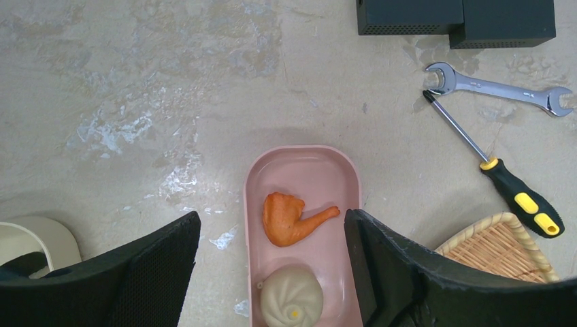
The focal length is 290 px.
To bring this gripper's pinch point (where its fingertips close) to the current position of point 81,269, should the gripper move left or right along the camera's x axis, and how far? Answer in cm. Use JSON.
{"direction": "left", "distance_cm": 4.8}

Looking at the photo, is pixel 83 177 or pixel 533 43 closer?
pixel 83 177

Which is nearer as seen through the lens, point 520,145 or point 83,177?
point 83,177

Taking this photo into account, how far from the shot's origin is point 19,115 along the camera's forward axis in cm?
26.6

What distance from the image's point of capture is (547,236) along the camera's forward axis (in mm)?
293

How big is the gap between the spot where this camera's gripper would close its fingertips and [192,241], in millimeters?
42

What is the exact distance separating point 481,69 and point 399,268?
1.022 feet

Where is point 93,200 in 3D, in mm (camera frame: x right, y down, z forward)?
(-187, 32, 271)

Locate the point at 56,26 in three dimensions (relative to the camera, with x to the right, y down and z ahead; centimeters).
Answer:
(-22.0, -13.0, 27.0)

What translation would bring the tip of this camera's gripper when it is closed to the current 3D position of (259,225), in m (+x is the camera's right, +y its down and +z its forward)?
(-0.024, 0.033, 0.130)

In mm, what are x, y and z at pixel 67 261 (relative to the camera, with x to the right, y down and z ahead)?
(-189, 81, 243)

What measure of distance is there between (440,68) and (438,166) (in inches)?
4.02

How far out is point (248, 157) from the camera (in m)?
0.29

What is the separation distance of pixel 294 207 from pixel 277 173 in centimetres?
3.8

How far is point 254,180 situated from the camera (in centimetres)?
27.7

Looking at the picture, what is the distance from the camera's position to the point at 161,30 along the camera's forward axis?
27.9cm

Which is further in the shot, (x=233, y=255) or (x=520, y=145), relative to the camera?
(x=520, y=145)

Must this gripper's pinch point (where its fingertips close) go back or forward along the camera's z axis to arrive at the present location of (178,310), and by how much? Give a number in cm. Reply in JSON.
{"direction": "back", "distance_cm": 2.9}

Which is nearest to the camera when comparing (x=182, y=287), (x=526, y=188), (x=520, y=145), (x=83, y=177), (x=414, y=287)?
(x=414, y=287)

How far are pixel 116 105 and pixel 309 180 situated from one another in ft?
0.65

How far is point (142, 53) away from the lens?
0.28 metres

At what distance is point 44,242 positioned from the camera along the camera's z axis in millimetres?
228

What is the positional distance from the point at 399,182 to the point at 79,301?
286 millimetres

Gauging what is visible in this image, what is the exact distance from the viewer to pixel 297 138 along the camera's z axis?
0.29 metres

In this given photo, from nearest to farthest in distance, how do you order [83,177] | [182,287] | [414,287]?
[414,287]
[182,287]
[83,177]

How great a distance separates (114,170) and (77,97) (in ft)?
0.25

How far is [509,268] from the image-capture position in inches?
11.59
